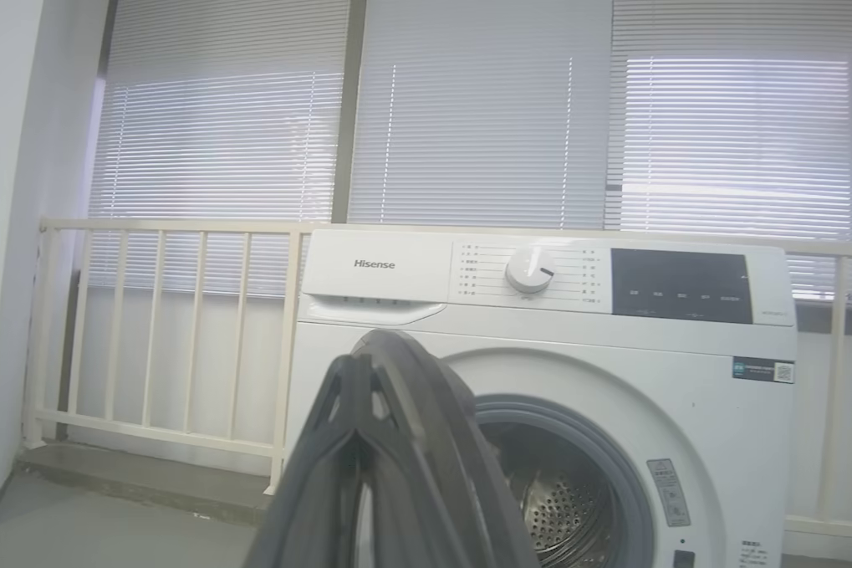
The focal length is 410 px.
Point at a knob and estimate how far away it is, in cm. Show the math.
Position in the image: (530, 268)
Opposite edges: (517, 290), (543, 248)
Span in the image = √((543 − 517)² + (290 − 248)²) = 49 px
Actual span ≈ 5.8 cm
Depth = focal length × actual span ÷ span in the image = 410 × 5.8 ÷ 49 = 48.5 cm
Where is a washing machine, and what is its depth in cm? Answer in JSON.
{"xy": [615, 341], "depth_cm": 44.3}
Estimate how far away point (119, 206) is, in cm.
153.9
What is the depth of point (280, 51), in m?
1.438
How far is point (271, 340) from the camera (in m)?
1.368
